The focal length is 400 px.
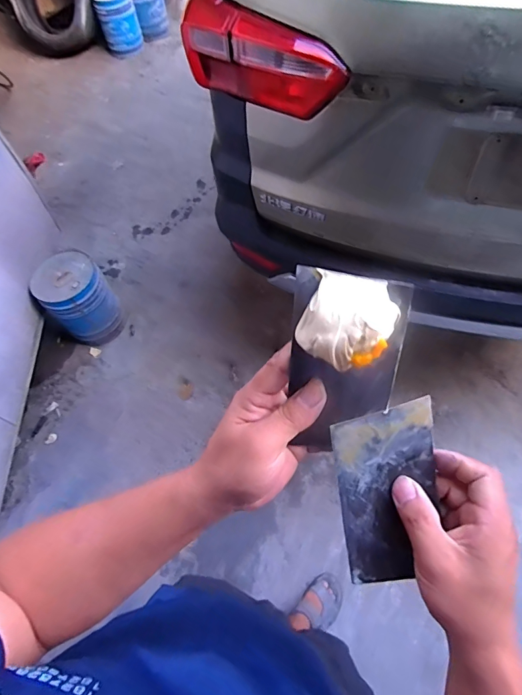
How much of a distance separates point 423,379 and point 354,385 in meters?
1.43

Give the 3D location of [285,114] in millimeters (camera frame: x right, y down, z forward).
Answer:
(54, -506, 877)

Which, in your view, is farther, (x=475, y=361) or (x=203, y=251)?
(x=203, y=251)

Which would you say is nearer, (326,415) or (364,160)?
(326,415)

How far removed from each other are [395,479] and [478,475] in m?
0.06

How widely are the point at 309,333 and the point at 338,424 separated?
0.09m

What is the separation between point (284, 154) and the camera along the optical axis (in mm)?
961

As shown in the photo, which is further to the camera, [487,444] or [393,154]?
[487,444]

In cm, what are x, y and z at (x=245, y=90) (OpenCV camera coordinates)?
(-3.3, -56.3, 88.5)

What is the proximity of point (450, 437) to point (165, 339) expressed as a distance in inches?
50.61

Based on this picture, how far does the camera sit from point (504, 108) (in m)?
0.69

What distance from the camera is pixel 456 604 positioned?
0.26 m

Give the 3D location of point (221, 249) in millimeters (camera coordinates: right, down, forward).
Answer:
(-197, -492, 2022)

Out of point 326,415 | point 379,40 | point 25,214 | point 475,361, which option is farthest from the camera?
point 475,361

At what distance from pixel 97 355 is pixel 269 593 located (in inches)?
47.56

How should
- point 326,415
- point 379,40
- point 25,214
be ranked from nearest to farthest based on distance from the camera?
1. point 326,415
2. point 379,40
3. point 25,214

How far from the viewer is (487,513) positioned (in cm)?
26.6

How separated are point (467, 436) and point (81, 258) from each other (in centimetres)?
169.9

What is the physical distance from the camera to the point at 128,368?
1833 millimetres

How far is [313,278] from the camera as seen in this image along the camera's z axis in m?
0.24

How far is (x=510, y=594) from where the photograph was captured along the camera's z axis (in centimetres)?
26.3

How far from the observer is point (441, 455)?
0.980 ft

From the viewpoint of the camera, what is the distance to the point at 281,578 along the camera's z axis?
1257 millimetres
